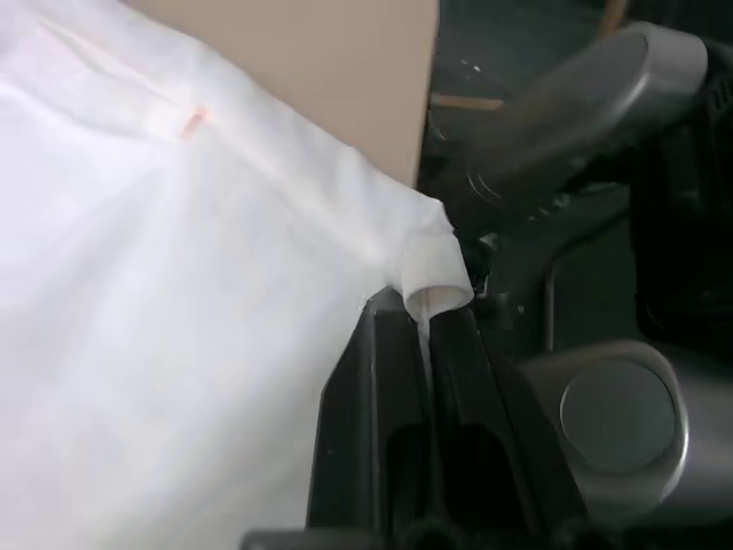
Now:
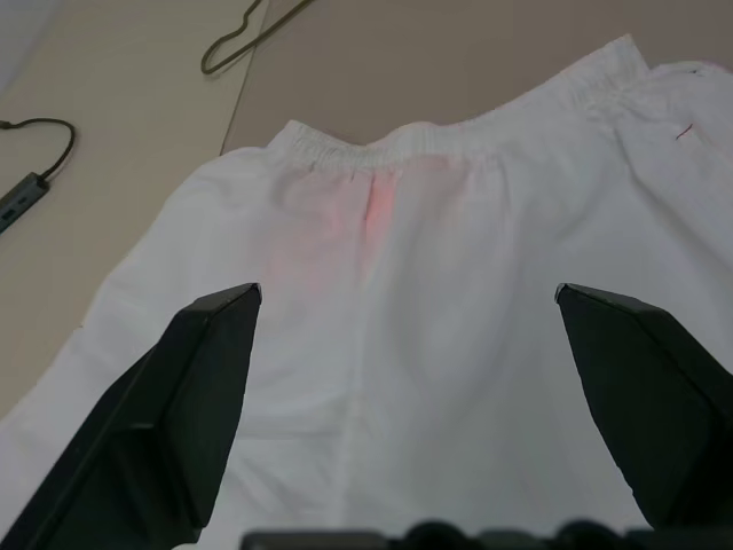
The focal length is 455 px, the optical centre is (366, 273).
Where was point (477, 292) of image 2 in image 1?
out of view
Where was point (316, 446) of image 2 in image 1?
out of view
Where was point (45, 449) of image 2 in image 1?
out of view
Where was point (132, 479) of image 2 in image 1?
on the gripper
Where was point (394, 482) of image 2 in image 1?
out of view
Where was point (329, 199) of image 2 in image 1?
out of view
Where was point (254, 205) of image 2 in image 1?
out of view
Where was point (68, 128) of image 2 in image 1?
out of view
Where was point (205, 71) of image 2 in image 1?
out of view
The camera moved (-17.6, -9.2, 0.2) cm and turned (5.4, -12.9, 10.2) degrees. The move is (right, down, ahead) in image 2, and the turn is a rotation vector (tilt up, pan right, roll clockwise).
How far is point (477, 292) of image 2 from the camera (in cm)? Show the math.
In image 1: out of view, so can't triangulate
Depth by eye ≈ 21.1 cm
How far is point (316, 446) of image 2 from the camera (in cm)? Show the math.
In image 1: out of view, so can't triangulate
Depth by eye ≈ 20.7 cm
